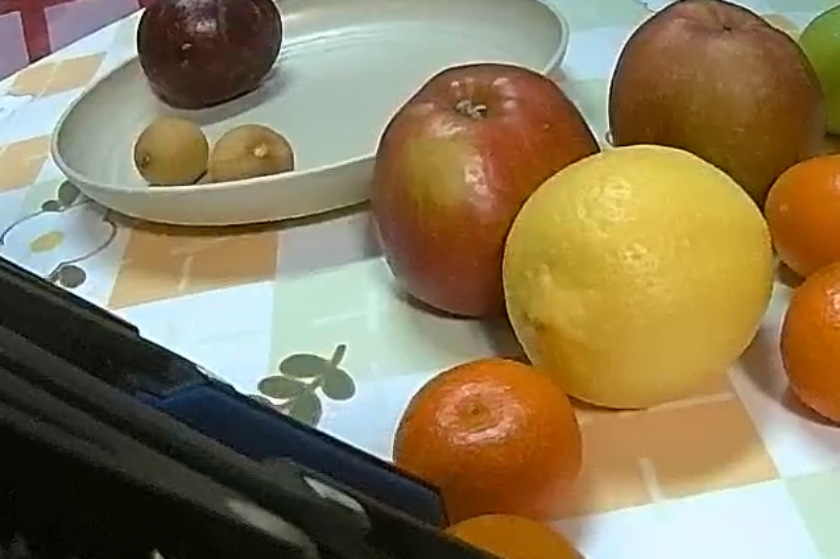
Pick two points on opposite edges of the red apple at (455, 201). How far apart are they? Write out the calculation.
Real size ≈ 6.4 cm
Edge pixels: (404, 291), (530, 70)
Apparent size = √((530 - 404)² + (291 - 70)²) = 254 px
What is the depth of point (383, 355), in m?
0.251
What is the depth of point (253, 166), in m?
0.297
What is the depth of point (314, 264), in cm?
28.9
